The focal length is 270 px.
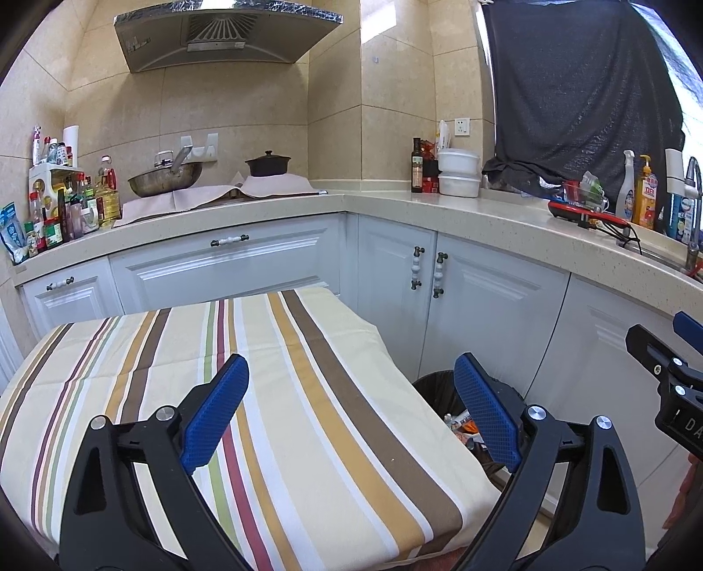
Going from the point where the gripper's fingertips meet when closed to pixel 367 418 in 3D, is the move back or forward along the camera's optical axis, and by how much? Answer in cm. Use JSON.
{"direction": "forward", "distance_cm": 13.7}

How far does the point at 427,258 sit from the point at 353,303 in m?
0.434

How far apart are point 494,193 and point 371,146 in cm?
54.0

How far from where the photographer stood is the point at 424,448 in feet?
0.742

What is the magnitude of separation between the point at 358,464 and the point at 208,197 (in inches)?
31.25

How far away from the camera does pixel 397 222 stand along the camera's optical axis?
74.0 cm

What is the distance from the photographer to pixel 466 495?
168 millimetres

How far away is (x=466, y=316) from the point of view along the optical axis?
0.614 meters

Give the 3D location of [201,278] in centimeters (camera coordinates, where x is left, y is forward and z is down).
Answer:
(45.0, 71.9, -1.7)

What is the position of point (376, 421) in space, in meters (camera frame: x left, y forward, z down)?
(-0.025, 0.264, 0.147)

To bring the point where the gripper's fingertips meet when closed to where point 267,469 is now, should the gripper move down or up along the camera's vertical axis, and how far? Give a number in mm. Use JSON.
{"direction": "down", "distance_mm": 138}

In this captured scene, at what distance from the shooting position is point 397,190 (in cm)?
111.4

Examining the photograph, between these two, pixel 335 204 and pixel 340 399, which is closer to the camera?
pixel 340 399

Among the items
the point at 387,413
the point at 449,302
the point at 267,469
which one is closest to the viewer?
the point at 267,469

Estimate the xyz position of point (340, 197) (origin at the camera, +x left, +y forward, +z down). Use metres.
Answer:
(0.042, 0.882, -0.291)

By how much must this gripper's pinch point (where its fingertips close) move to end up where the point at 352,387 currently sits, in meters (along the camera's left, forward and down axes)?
(0.000, 0.184, 0.091)

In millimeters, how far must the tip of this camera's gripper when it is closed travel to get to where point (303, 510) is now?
162

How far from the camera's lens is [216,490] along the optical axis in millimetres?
168

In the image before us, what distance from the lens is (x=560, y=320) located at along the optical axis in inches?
16.12

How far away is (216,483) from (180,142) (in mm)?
1304

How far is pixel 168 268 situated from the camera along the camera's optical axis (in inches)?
25.75

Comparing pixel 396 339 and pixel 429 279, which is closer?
pixel 429 279

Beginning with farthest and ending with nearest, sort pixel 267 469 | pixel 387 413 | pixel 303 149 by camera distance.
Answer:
pixel 303 149 → pixel 387 413 → pixel 267 469

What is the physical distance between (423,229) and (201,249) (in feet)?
2.039

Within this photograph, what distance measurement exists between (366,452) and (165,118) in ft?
4.654

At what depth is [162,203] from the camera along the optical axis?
0.696m

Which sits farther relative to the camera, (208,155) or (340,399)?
(208,155)
